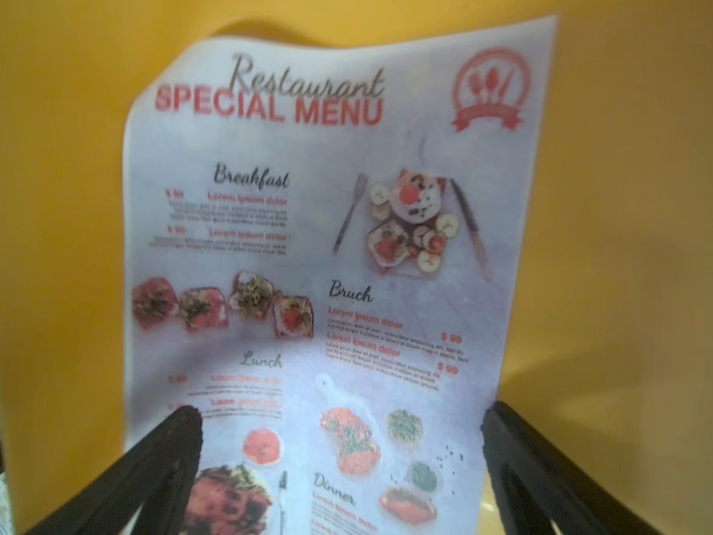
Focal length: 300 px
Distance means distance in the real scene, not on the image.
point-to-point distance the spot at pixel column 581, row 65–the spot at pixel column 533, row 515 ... 11.0 cm
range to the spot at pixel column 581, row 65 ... 8.2 cm
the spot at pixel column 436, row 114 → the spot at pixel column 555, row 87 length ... 3.2 cm
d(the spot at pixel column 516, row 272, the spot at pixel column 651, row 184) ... 3.6 cm
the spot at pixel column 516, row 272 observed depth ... 9.4 cm
